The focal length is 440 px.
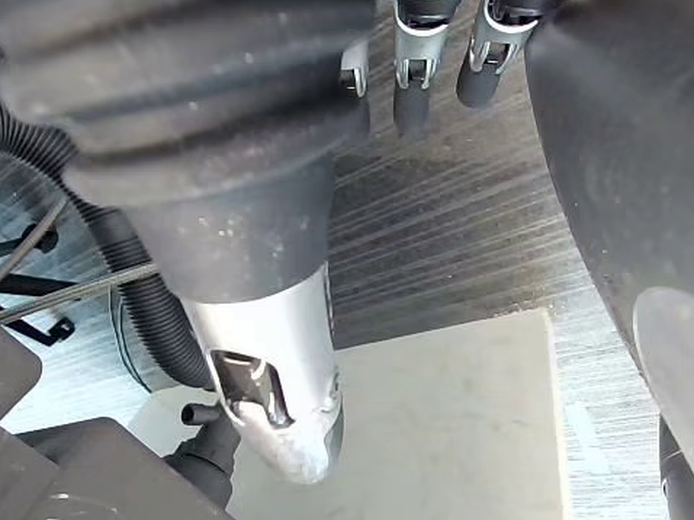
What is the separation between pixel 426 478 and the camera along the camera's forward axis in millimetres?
483

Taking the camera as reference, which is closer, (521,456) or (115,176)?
(115,176)

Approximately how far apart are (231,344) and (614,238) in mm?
60

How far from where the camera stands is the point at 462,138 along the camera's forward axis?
20.10 inches

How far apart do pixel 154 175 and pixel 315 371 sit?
41 millimetres

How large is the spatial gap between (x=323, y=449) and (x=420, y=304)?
0.587m

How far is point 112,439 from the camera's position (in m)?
0.182

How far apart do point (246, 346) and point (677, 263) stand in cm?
5.8

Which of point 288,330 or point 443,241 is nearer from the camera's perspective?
point 288,330

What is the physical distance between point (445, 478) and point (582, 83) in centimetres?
48.4

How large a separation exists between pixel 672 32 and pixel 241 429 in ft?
0.273

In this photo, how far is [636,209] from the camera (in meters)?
0.062

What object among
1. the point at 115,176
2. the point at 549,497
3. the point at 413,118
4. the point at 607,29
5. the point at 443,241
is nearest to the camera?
the point at 115,176

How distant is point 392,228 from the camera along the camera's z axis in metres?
0.598

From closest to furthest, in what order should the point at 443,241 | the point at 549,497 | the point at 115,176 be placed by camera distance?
the point at 115,176
the point at 549,497
the point at 443,241

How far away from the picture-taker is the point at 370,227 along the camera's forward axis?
60.6 centimetres

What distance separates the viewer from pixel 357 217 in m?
0.605

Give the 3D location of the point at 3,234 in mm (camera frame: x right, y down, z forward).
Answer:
(-637, -47, 805)

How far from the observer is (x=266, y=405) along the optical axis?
6.9cm

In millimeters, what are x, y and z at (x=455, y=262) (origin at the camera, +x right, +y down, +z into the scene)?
(146, 4, 598)

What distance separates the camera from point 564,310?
59.4 centimetres

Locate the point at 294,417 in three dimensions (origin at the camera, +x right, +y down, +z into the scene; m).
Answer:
(-0.009, 0.026, 0.071)

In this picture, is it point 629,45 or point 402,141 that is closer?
point 629,45
